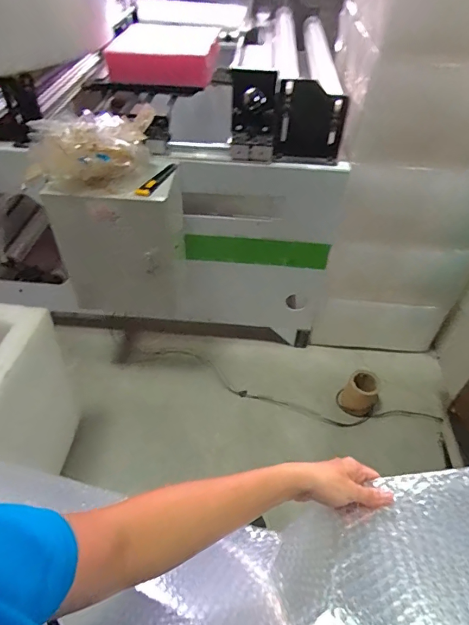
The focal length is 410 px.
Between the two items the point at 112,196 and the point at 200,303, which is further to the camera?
the point at 200,303

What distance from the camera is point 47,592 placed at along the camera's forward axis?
27.0cm

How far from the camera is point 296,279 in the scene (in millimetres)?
1381

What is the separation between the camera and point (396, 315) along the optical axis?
4.798 ft

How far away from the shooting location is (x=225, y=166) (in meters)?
1.086

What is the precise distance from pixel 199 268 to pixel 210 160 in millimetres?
388

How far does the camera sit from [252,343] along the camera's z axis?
157.4 centimetres

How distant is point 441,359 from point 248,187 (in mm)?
921

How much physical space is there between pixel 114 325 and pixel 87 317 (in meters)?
0.115

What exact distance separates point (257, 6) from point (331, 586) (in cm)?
188.9

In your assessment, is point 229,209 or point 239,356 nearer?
point 229,209

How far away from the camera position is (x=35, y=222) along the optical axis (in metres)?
1.587

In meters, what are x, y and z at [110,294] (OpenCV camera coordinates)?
(-0.433, -0.063, 1.434)

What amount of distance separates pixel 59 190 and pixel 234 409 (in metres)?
0.895

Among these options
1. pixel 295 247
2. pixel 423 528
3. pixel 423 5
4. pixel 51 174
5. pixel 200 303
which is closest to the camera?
pixel 423 528

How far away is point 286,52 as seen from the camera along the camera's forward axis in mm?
1338

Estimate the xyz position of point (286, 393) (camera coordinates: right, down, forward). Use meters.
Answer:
(0.207, 0.323, 1.638)

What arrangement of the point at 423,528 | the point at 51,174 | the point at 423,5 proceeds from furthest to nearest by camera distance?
the point at 51,174, the point at 423,5, the point at 423,528

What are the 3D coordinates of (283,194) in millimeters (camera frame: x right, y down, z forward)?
(138, -333, 1159)

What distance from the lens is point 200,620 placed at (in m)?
0.427

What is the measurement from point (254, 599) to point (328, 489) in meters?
0.145

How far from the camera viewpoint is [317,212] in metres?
1.180

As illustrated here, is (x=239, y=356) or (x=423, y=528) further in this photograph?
(x=239, y=356)
